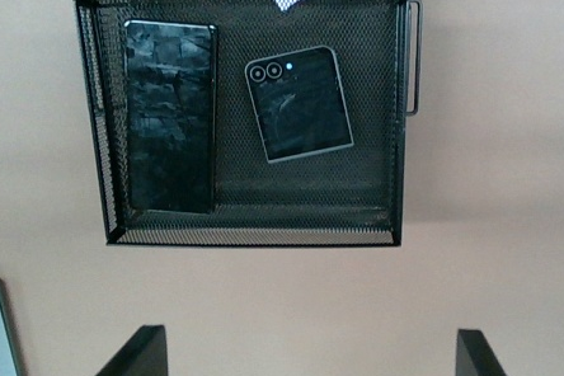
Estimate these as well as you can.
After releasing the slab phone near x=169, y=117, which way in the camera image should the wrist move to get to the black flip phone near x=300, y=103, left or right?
Right.
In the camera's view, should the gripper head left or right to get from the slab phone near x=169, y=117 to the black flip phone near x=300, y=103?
Right.
